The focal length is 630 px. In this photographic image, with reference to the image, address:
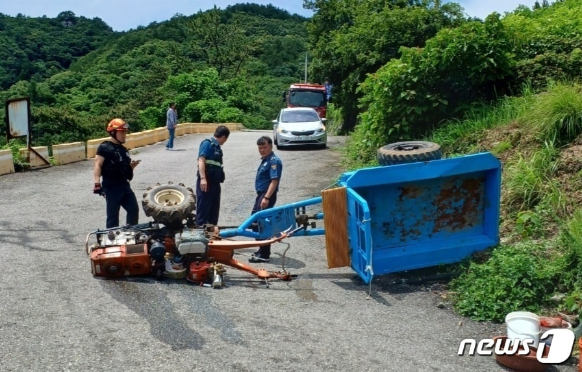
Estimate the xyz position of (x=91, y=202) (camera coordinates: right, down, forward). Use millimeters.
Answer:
(-3661, 310, 11461)

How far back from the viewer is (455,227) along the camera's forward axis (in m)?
7.24

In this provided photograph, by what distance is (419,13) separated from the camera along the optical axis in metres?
26.2

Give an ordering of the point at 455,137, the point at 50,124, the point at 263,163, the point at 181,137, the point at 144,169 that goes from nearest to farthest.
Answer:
1. the point at 263,163
2. the point at 455,137
3. the point at 144,169
4. the point at 181,137
5. the point at 50,124

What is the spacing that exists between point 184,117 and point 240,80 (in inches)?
312

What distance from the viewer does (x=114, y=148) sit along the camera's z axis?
7508mm

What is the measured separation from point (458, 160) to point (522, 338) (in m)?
2.42

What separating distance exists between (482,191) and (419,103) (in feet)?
16.9

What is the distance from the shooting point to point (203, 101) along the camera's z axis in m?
39.5

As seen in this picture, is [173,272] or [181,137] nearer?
[173,272]

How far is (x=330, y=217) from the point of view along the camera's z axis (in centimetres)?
673

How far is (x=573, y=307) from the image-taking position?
5.65m

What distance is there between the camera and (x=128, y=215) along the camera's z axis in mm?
7707

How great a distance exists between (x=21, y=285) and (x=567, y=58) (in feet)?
31.7

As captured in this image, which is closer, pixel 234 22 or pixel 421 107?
pixel 421 107

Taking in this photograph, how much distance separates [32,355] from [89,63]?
75627mm

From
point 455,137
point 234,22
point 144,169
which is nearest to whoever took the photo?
point 455,137

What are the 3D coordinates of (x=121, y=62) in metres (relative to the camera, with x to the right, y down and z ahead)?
(-18.45, -13.46, 68.19)

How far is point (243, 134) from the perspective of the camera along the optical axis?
30484mm

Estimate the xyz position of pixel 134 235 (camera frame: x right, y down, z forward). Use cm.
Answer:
(-169, 53, 677)

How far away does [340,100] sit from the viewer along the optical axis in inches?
1241

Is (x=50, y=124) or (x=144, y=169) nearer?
(x=144, y=169)

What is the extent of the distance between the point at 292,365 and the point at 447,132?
301 inches
